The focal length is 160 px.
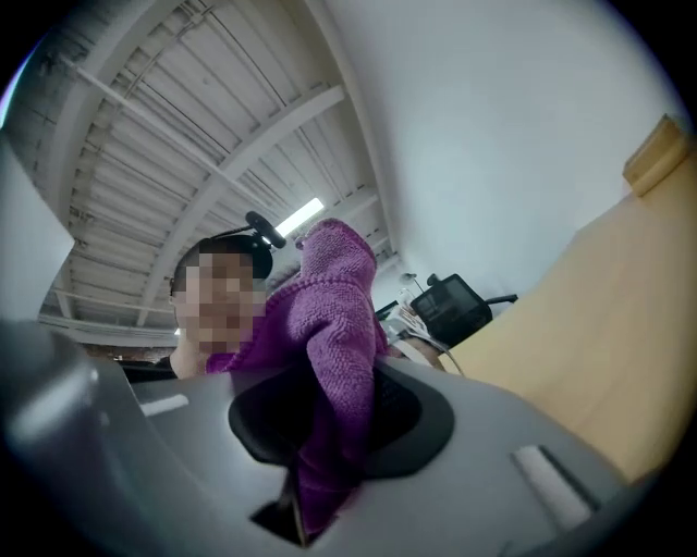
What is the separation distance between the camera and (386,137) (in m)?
1.233

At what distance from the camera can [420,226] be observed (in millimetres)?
1949

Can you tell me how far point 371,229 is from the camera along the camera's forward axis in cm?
368.5

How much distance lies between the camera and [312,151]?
155.6 cm

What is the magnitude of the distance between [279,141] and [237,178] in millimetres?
567

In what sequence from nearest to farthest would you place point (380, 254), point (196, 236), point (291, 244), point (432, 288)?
point (432, 288) < point (196, 236) < point (291, 244) < point (380, 254)

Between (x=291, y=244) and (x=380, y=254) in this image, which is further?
(x=380, y=254)

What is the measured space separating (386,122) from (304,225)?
72.68 inches

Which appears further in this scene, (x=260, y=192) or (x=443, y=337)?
(x=260, y=192)

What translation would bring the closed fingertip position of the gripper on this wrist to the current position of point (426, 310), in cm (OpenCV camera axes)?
(57.5, 22.1, 98.9)

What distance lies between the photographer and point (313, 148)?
5.015 feet

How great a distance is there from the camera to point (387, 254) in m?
4.537

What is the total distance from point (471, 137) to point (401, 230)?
2.188 meters

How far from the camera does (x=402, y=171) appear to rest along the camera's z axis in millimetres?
1445

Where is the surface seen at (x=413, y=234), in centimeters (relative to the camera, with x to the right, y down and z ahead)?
(101.1, -57.6, 237.6)

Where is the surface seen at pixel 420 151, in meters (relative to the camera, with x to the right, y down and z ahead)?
(0.550, -0.895, 1.003)

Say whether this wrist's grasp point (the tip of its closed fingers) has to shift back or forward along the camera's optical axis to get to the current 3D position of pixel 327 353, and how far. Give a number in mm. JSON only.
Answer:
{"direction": "back", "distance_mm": 36}

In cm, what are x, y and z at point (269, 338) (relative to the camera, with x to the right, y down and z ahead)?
(-4.2, 3.7, 8.2)

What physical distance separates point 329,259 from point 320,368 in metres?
0.059

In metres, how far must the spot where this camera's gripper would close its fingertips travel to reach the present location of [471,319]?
1.238

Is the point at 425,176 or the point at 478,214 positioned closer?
the point at 478,214

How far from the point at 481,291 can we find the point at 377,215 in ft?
8.044

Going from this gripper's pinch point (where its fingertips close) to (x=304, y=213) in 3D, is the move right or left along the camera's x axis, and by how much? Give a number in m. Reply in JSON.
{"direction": "left", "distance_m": 0.444}

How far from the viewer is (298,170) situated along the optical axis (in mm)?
1688

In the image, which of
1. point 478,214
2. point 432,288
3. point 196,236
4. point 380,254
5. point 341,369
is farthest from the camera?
point 380,254

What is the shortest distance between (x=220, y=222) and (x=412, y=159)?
2188 millimetres

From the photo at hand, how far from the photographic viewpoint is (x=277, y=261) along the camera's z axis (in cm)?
285.9
